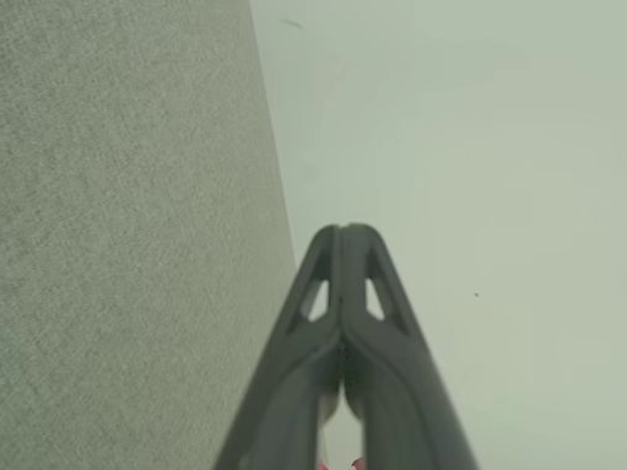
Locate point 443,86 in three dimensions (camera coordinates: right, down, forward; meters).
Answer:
(0.130, -0.147, 0.586)

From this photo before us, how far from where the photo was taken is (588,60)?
55.3 centimetres

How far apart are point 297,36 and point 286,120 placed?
0.09 meters

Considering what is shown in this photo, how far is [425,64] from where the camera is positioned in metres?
0.58

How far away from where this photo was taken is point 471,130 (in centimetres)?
60.6

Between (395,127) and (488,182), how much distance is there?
0.387 feet

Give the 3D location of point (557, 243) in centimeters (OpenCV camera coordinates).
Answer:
(26.4, 0.9, 63.4)

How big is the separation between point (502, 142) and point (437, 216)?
0.350 feet

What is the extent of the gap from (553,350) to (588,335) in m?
0.04

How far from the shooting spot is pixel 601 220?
0.62m

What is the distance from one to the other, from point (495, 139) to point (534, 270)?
152 millimetres

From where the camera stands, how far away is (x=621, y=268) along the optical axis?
24.54 inches

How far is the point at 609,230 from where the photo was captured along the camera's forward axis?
2.038 feet

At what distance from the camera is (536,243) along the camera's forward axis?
639 mm

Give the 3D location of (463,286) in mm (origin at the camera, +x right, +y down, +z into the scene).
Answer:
(177, 60, 696)

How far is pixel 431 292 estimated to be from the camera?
709 mm

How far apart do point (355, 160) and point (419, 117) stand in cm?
8.1

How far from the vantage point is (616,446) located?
2.397ft
